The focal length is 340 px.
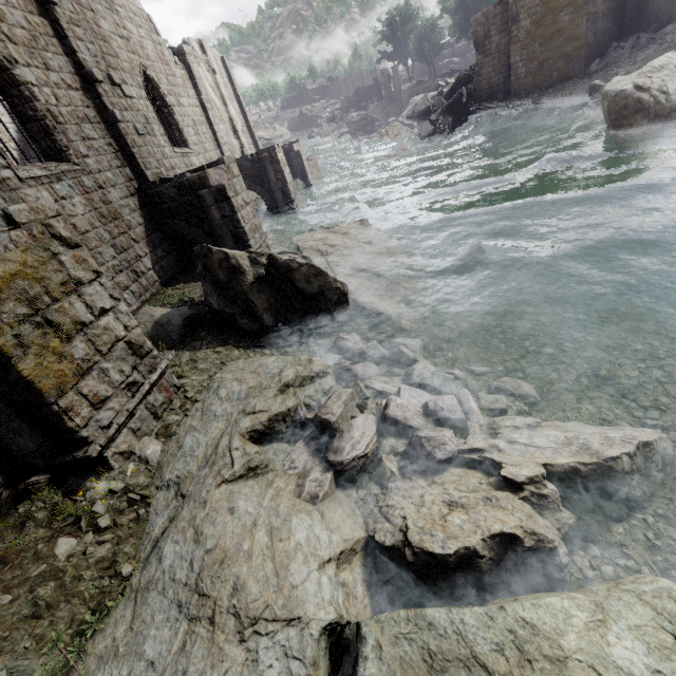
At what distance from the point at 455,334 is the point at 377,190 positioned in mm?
18369

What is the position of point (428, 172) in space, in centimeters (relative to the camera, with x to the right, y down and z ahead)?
(661, -1210, 2475)

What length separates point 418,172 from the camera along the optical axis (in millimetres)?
25359

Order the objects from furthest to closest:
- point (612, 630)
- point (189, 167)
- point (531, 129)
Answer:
point (531, 129) > point (189, 167) > point (612, 630)

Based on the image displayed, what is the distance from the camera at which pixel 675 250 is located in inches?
367

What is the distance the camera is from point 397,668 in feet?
8.75

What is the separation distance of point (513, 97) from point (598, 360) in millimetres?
32861

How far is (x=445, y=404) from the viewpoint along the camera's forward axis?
17.6 ft

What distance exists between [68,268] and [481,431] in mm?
6620

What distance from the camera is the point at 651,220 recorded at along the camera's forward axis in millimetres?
11023

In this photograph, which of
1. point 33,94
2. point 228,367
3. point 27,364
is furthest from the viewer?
point 33,94

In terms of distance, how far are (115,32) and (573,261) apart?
58.5 ft

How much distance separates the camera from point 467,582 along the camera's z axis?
3541 mm

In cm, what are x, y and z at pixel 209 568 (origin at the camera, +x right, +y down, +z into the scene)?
(-137, 246, 360)

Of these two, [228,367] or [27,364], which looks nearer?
[27,364]

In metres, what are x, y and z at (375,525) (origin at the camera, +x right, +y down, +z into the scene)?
(0.46, 2.31, 4.17)

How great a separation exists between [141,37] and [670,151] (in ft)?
72.4

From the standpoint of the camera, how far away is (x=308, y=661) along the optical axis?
2.96m

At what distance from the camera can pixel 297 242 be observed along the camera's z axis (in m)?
13.3

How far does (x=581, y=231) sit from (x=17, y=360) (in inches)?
585

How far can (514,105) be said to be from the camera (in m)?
27.7

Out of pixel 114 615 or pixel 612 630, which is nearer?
pixel 612 630

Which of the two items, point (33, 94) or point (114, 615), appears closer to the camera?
point (114, 615)
